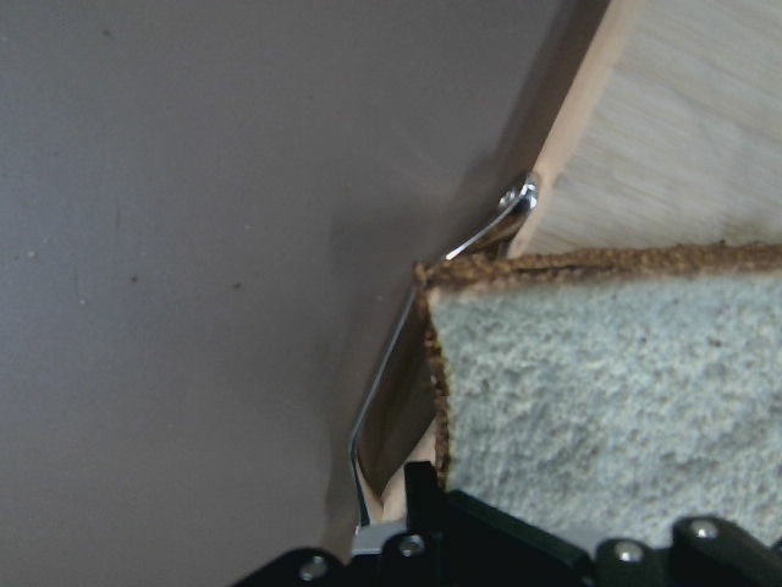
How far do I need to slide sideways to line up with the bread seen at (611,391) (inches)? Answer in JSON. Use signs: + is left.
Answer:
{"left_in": -1.6}
